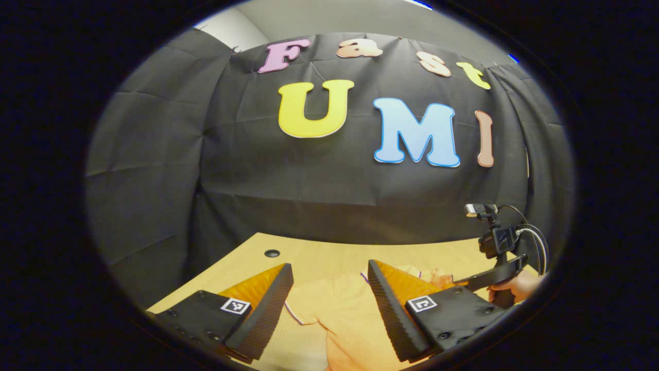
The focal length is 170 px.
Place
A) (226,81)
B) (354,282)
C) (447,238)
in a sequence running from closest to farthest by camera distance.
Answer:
(354,282) < (447,238) < (226,81)

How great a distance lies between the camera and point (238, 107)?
67.9 cm

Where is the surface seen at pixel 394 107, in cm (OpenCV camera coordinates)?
(27.8, -39.9, 58.5)

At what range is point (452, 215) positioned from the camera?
0.558 meters

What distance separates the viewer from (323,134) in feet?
2.096

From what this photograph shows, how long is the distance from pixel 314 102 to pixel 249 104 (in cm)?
35.1

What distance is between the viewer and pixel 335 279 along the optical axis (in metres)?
0.404

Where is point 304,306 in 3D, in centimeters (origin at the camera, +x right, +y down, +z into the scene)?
(-5.6, 30.3, 28.4)

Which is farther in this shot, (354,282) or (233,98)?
(233,98)

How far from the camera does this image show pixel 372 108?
600 mm

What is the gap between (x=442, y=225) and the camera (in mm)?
574

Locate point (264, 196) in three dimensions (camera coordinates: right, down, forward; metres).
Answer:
(-0.280, 0.031, 0.673)

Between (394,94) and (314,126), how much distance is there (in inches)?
16.37

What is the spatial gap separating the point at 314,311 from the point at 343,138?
64.8cm

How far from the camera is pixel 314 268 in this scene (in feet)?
1.502

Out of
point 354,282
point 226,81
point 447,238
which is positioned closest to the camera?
point 354,282

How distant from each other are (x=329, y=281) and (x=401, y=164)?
0.525 metres

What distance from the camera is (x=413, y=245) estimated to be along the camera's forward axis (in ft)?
1.913

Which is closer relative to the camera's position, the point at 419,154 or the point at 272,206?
the point at 419,154

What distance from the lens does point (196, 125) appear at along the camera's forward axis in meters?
0.651

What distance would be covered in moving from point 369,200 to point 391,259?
0.261 metres

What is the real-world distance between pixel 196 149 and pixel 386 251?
3.626 ft
